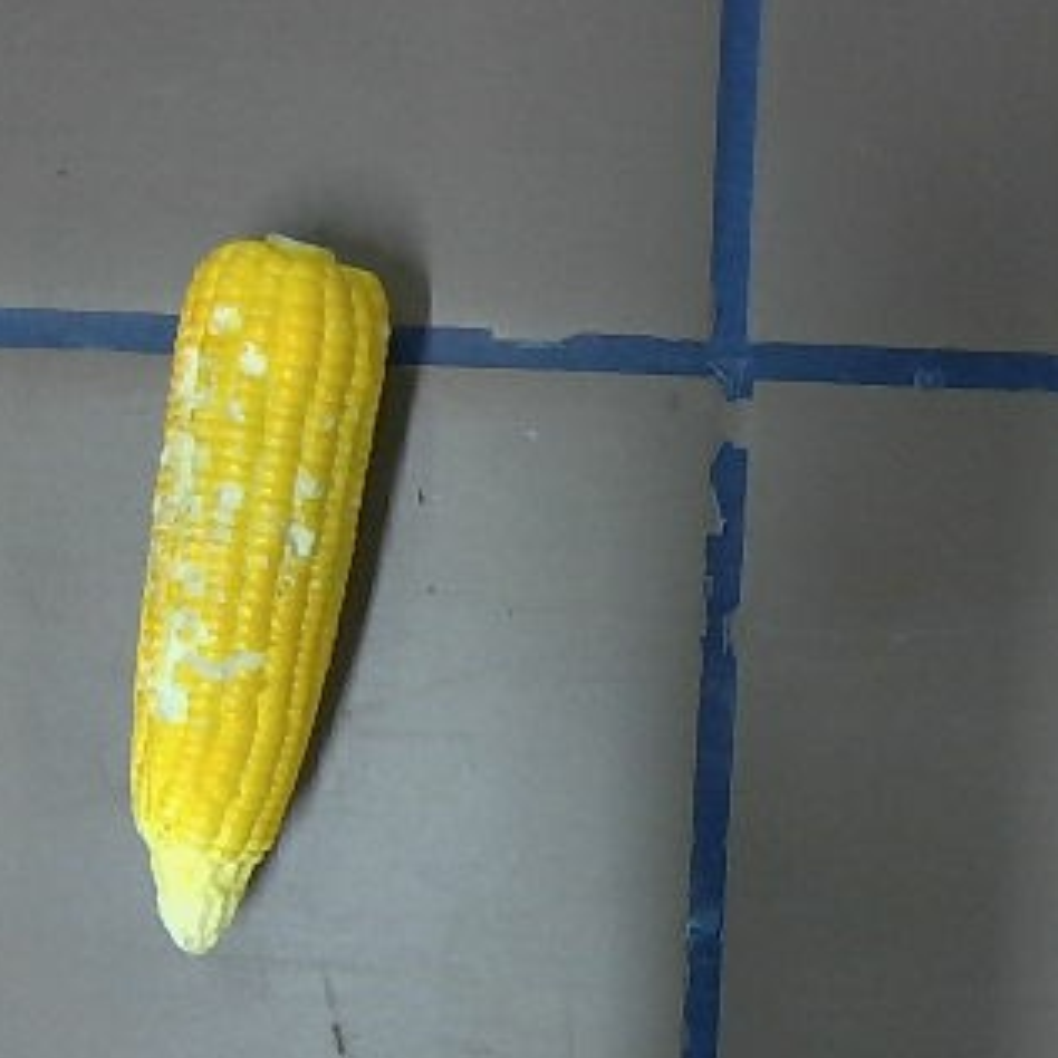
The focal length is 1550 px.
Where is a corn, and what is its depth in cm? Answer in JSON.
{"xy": [282, 336], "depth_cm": 35.8}
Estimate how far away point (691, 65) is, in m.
0.394
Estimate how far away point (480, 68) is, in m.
0.393
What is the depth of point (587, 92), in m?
0.395
